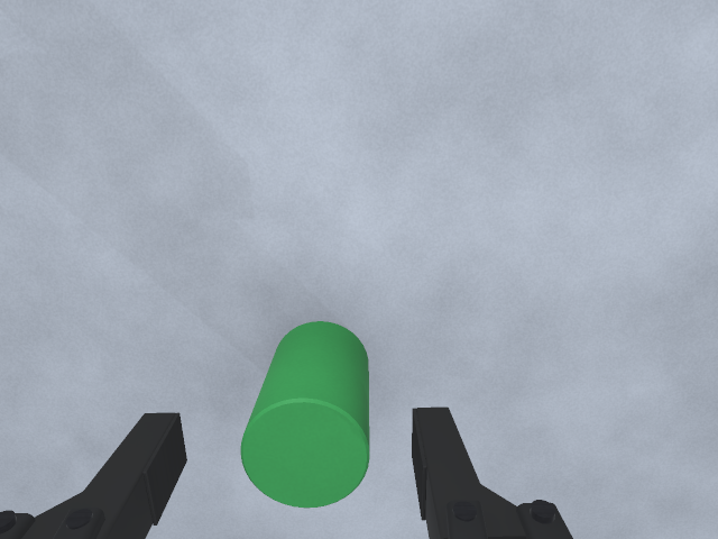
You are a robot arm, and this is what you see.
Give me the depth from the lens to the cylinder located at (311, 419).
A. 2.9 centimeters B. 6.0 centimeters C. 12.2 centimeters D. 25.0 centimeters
C

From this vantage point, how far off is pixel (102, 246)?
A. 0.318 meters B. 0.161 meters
B

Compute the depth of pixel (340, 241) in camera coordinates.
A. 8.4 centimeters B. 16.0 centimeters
B

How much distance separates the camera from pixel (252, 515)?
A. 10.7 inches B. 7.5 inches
B

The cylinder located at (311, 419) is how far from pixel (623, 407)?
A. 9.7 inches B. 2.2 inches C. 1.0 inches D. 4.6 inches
D

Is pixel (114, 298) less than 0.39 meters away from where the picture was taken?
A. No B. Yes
B

